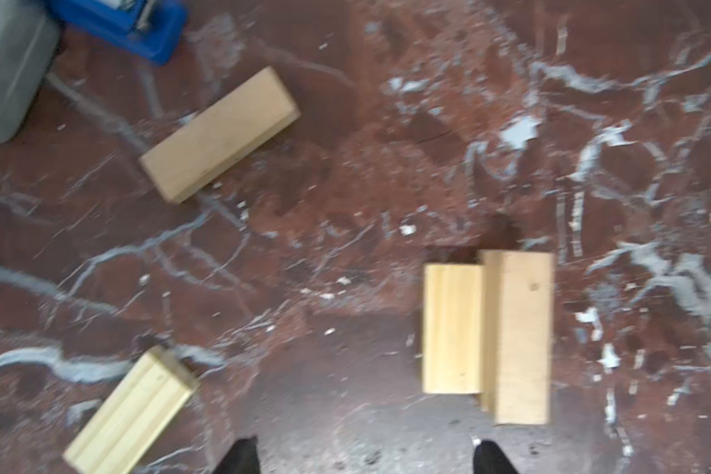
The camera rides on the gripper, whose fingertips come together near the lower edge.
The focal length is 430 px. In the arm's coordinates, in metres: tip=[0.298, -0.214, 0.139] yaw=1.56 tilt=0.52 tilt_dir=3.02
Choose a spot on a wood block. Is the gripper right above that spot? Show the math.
Wood block: pixel (255, 110)
Spot straight below the gripper: (351, 340)
Error right in the picture ≈ -0.047 m
Error up in the picture ≈ 0.109 m
Picture right, in the arm's axes = (cos(yaw), sin(yaw)) = (cos(1.56), sin(1.56)) = (0.011, 1.000)
Picture up, in the arm's axes = (-sin(yaw), cos(yaw)) = (-1.000, 0.011)
Move = error right * picture right + error up * picture up = -0.047 * (0.011, 1.000) + 0.109 * (-1.000, 0.011) = (-0.110, -0.046) m
Target = tip + move = (0.298, -0.214) + (-0.110, -0.046) = (0.188, -0.260) m
Distance to move = sqrt((-0.110)^2 + (-0.046)^2) = 0.119 m
Lined up (within 0.02 m)? 0.119 >= 0.02, so no
